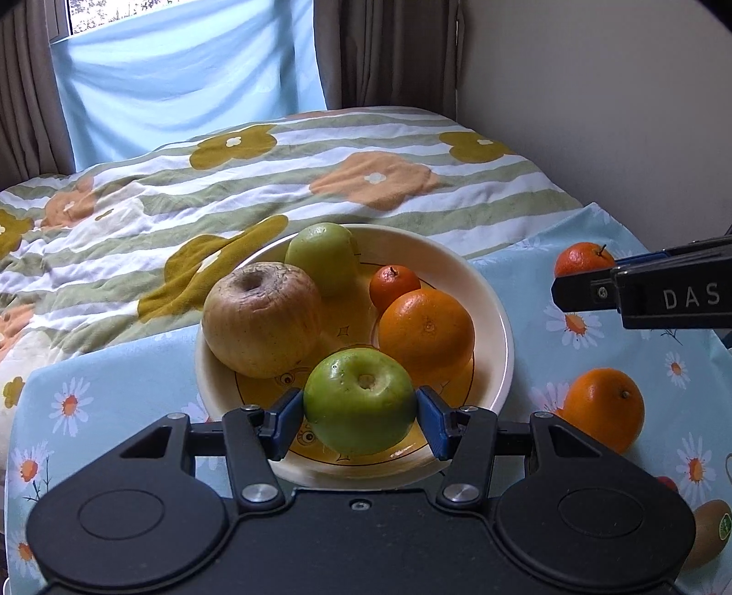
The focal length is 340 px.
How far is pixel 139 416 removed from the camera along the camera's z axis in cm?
20.0

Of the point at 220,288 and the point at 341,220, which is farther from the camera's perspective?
the point at 341,220

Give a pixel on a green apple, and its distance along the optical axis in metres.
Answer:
(360, 402), 0.130 metres

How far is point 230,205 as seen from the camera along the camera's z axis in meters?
0.69

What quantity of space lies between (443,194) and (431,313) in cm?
58.6

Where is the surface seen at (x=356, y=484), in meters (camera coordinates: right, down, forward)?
(-0.002, 0.079, 0.148)

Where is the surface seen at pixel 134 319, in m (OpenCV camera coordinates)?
(-0.385, 0.003, 0.487)

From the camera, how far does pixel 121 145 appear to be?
1056 millimetres

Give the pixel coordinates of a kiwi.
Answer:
(711, 535)

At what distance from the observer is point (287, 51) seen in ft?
3.48

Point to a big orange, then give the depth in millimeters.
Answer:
[426, 332], 187 millimeters

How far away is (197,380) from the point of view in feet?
0.59

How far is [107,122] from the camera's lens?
955 millimetres

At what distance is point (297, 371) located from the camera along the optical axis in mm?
219

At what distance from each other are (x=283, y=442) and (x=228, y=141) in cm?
102.8

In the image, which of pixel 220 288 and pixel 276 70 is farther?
pixel 276 70

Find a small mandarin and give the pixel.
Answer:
(394,286)

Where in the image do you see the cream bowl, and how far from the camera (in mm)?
(496,320), 215 mm

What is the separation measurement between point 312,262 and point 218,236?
1.576 feet

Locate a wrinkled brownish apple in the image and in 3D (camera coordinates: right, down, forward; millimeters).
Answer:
[261, 318], at (-51, 0, 173)

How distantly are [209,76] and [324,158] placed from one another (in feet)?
2.59

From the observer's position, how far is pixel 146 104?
985 millimetres

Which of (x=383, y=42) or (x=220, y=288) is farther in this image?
(x=383, y=42)
